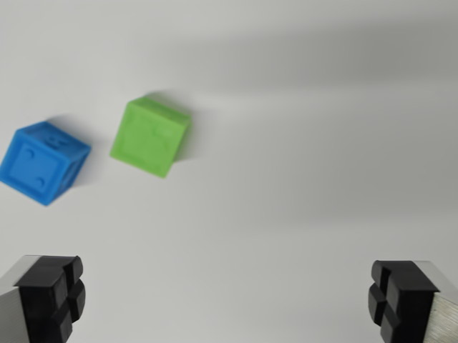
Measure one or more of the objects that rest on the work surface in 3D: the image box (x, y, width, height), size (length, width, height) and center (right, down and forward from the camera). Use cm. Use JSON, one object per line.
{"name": "green cube", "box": [110, 97, 80, 80], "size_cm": [5.8, 5.5, 5.3], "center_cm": [-7.2, -3.6, 35.5]}

